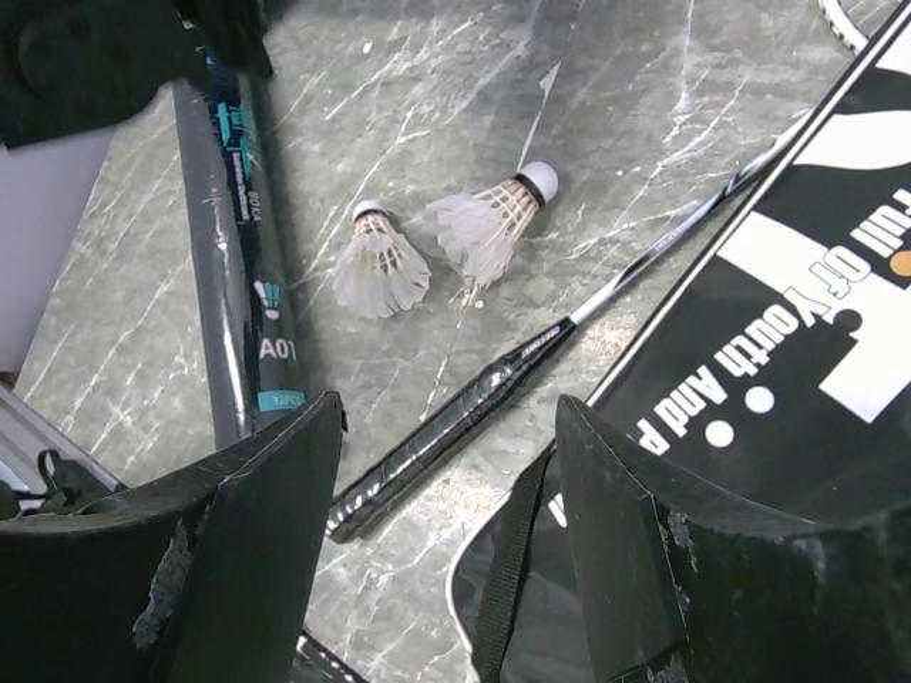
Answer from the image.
Counting only the direction the gripper points, the black racket handle at (387, 483) is ahead of the jaw tips by 74 mm.
For the fingers to line up with the black racket handle at (387, 483), the hand should shift 45 mm left.
